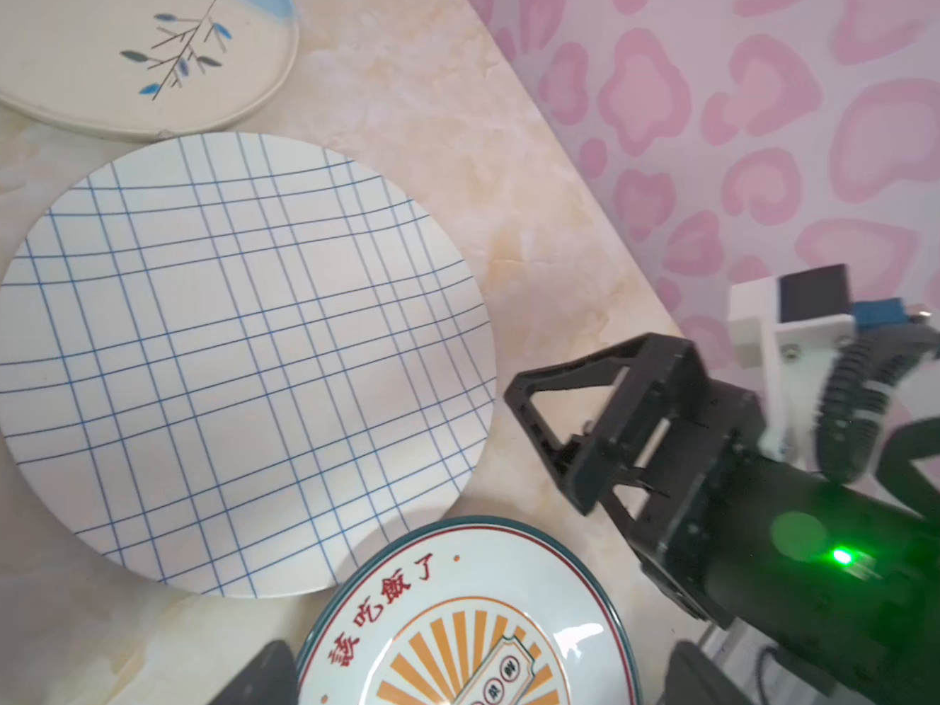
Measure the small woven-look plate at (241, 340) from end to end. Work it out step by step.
Physical size ≈ 24.3 cm
Opposite edges: (111, 163), (367, 558)
Size in pixels = √((367 − 111)² + (558 − 163)²) = 471 px
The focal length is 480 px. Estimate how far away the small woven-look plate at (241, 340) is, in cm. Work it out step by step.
Distance from the camera = focal length × physical size ÷ size in pixels = 480 × 24.3 ÷ 471 = 24.8 cm
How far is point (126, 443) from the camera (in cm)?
23.0
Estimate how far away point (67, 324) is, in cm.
23.3
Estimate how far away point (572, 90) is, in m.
0.459
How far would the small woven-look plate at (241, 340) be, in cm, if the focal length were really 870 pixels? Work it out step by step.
Distance from the camera = focal length × physical size ÷ size in pixels = 870 × 24.3 ÷ 471 = 44.9 cm
